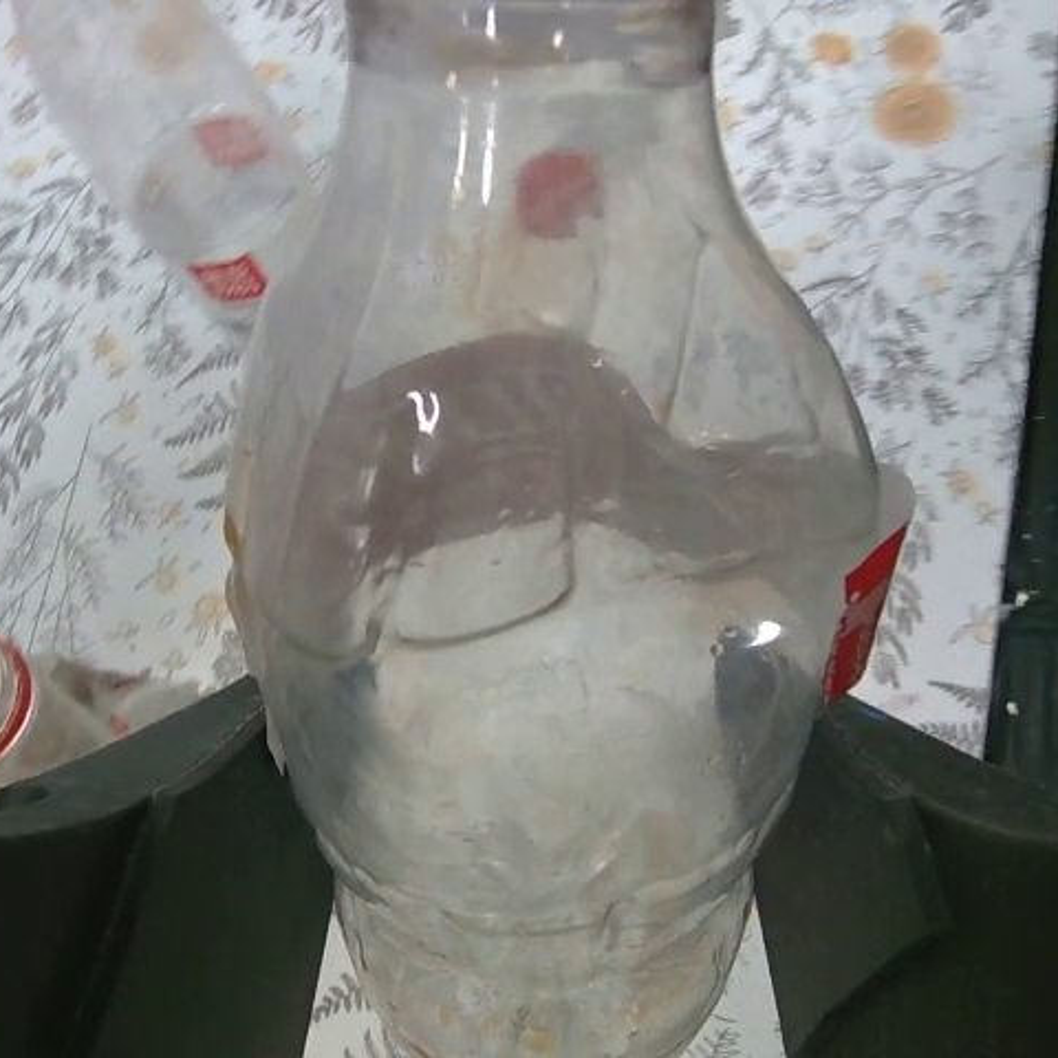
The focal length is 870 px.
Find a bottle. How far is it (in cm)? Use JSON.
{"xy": [150, 89], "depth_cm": 24.9}
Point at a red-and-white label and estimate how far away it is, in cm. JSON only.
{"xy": [228, 281], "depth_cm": 31.5}
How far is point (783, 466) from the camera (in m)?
0.37
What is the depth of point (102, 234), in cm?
44.4
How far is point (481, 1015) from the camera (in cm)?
10.4
